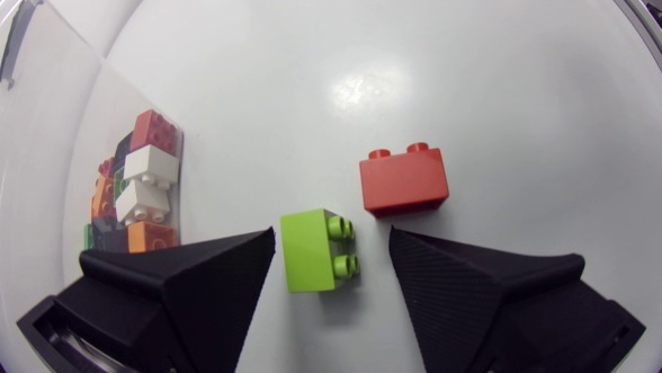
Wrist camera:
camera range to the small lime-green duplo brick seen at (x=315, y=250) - 9 centimetres
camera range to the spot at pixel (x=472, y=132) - 11 centimetres
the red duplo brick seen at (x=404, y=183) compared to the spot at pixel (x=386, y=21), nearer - the red duplo brick seen at (x=404, y=183)
